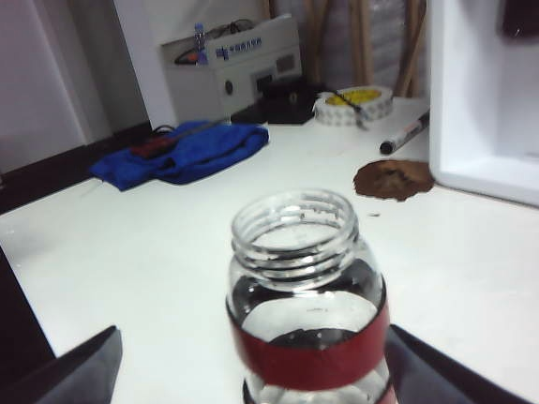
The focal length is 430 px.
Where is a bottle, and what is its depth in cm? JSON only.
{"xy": [308, 313], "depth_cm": 15.1}
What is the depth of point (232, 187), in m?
0.52
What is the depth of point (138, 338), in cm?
31.6
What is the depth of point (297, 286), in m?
0.15
